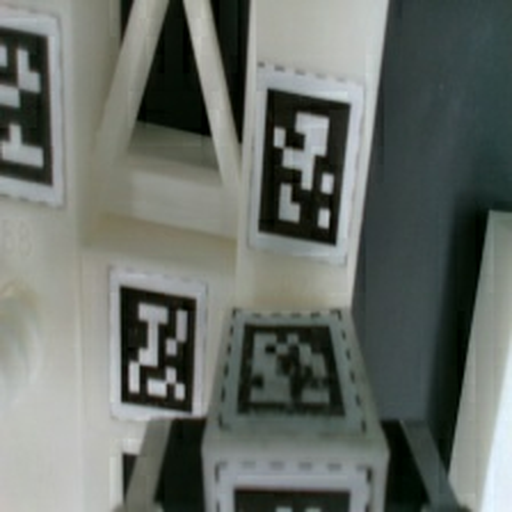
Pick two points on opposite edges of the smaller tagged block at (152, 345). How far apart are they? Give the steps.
Real size ≈ 2.6 cm
Opposite edges: (110, 345), (204, 345)
Size in pixels = 204 - 110 = 94 px
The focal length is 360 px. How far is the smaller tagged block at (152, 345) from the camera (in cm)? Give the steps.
Distance = focal length * real size / size in pixels = 360 * 2.6 / 94 = 10.0 cm
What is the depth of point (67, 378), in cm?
10.1
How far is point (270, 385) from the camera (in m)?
0.070
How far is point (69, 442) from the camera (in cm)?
10.5
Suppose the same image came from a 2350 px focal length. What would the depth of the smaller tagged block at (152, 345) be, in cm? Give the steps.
Distance = focal length * real size / size in pixels = 2350 * 2.6 / 94 = 65.0 cm
